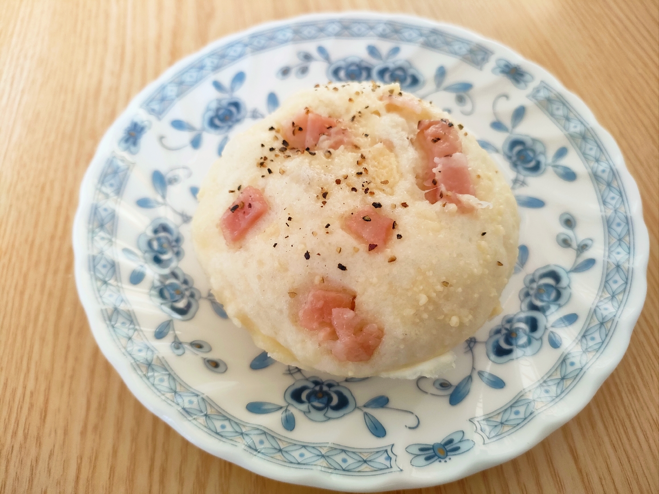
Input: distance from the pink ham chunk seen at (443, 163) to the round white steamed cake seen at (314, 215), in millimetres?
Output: 41 millimetres
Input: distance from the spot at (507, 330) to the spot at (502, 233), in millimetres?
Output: 35 millimetres
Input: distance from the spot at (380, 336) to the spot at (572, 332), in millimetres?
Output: 63 millimetres
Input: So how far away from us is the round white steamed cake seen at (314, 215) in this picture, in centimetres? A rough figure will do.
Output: 15 centimetres
